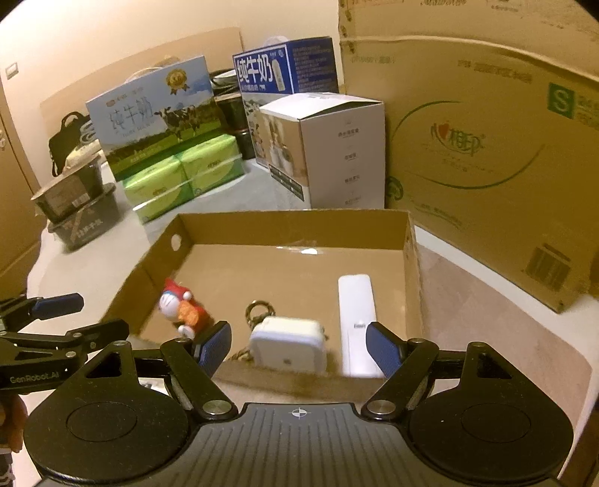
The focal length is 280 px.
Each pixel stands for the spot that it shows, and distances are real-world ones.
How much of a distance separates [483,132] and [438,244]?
0.172m

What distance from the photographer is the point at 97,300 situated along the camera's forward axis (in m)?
0.369

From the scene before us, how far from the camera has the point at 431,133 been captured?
0.287 m

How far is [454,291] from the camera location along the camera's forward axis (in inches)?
11.67

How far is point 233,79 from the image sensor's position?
1121mm

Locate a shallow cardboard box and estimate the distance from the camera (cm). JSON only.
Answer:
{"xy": [292, 225], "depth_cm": 36.5}

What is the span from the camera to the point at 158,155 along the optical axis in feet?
1.695

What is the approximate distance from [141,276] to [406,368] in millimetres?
340

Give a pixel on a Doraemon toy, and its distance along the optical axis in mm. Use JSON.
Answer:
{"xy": [184, 311], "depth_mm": 284}

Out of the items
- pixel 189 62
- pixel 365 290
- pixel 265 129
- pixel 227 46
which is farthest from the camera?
pixel 227 46

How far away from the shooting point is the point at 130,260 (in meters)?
0.434

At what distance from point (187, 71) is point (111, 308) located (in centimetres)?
48.1

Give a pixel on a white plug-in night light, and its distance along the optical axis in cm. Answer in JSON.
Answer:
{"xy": [288, 350], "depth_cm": 21.9}

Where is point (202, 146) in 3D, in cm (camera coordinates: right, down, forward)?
(-21.0, -23.9, 53.8)

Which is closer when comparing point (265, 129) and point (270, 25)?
point (265, 129)

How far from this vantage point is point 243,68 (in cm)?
45.6

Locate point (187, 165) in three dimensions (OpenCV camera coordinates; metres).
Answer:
(-0.230, -0.190, 0.513)

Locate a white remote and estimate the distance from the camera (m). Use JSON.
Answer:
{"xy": [356, 322], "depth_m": 0.272}

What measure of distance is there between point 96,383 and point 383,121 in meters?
0.387

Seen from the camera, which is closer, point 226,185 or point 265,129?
point 265,129

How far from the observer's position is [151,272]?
0.338 metres

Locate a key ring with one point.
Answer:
(258,313)
